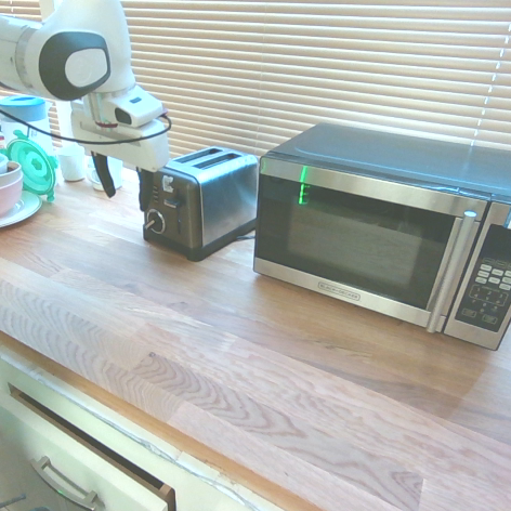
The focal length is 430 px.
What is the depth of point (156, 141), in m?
0.670
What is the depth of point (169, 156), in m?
0.704
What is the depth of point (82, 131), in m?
0.752
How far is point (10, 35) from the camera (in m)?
0.560
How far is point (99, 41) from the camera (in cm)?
56.9
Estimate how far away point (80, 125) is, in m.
0.747
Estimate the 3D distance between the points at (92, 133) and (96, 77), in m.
0.167
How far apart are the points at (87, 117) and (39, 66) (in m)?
0.186
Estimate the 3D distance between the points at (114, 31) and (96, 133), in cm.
18.0
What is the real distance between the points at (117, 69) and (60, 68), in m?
0.109
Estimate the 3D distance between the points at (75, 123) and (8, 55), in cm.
19.4
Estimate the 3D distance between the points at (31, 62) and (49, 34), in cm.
4.1
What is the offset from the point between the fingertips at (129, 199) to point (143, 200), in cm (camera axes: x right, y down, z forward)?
3.3, 0.7, -4.2
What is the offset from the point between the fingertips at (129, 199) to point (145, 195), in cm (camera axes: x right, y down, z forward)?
3.8, -0.2, -5.0
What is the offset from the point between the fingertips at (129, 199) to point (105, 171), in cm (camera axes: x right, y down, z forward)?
-3.9, -4.9, -2.2
